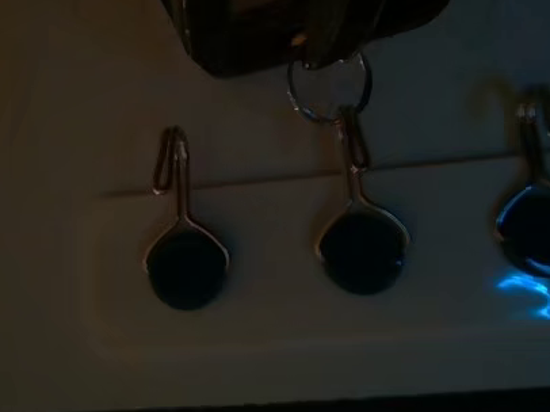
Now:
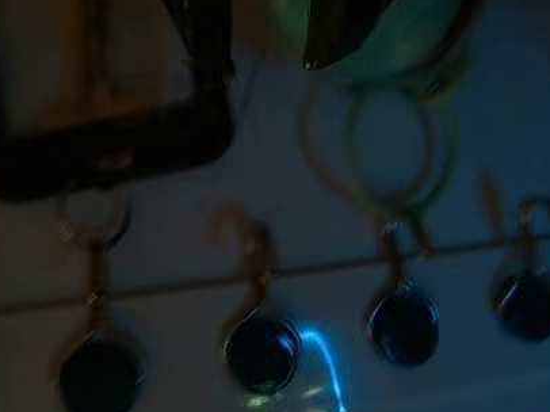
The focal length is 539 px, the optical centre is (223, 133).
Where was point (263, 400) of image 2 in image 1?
[544, 285]
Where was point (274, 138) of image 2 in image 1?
out of view
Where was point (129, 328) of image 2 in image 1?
[389, 200]
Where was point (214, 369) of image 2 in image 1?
[485, 248]
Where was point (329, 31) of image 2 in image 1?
on the gripper
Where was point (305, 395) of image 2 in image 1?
out of view
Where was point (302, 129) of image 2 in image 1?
out of view
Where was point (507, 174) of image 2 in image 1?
out of view
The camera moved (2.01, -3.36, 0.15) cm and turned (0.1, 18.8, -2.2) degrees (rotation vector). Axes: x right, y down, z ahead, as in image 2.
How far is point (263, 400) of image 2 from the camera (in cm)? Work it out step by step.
Match in image 1: (544, 285)
Lens distortion: small
With the camera's turn undone = (544, 285) rotated by (-0.1, -18.8, 2.2) degrees = (332, 275)
Parallax in y = 275 − 400 = -125 px
Pixels from centre = 275 − 133 = 142 px
Depth = (focal length × move down − pixels from centre × move ahead) / parallax = (539 × (-3.36) − 142 × 0.15) / (-125) = (-1811.04 − 21.3) / (-125) = -1832.34 / (-125) = 14.7 cm
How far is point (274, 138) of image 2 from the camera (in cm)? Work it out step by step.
Match in image 1: out of view, so can't triangulate
Depth by eye ≈ 15.0 cm
